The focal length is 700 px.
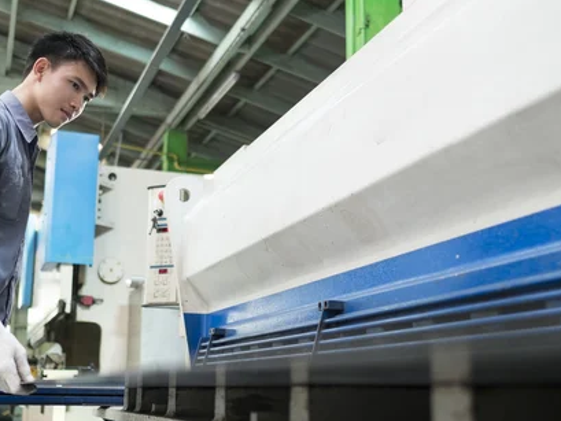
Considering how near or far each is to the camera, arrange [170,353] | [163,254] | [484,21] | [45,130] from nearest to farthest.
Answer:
[484,21] < [163,254] < [170,353] < [45,130]

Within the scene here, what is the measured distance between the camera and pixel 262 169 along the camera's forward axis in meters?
1.61

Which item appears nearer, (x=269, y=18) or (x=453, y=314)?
(x=453, y=314)

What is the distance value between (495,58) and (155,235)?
1693mm

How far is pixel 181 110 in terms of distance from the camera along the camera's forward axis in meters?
6.53

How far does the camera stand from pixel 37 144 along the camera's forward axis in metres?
1.41

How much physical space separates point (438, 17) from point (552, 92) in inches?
12.2

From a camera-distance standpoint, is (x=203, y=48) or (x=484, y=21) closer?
(x=484, y=21)

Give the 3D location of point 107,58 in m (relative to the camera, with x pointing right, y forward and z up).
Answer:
(-1.53, 6.16, 1.35)

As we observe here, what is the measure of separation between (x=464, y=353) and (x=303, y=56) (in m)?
5.31

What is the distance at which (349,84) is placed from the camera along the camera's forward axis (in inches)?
52.5

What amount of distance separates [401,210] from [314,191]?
26 cm

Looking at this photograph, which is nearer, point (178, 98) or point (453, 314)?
point (453, 314)

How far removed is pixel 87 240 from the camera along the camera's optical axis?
317cm

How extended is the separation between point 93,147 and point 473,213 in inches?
104

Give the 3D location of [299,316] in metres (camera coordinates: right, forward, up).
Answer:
(0.04, 1.45, -0.22)

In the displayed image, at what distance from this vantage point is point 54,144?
10.8ft

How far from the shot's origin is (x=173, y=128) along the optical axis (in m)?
7.06

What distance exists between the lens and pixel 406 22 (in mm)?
1199

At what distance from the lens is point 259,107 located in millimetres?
6630

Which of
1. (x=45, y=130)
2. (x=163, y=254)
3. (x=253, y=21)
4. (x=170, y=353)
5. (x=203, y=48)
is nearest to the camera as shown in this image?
(x=163, y=254)

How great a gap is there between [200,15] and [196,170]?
1.84 meters

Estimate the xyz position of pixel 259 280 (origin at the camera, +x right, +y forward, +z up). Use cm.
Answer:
(-5, 170, -17)
